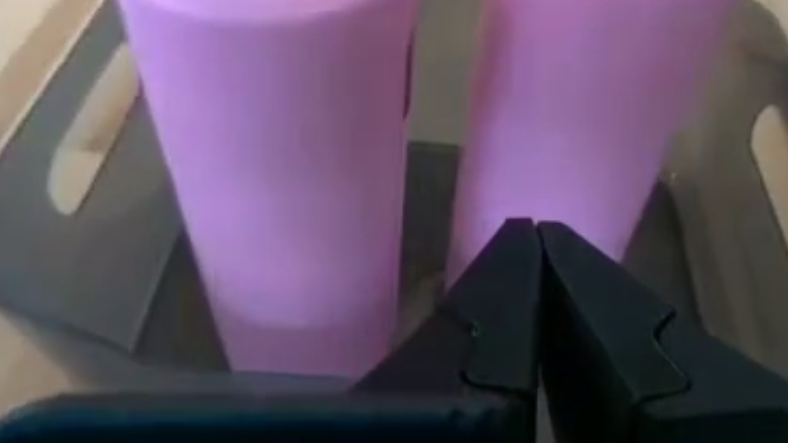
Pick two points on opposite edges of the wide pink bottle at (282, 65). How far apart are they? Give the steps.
Actual size ≈ 4.4 cm
Opposite edges: (138, 65), (405, 65)
Apparent size = 405 − 138 = 267 px
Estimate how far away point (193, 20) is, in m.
0.100
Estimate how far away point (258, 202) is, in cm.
12.9
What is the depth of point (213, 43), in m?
0.103
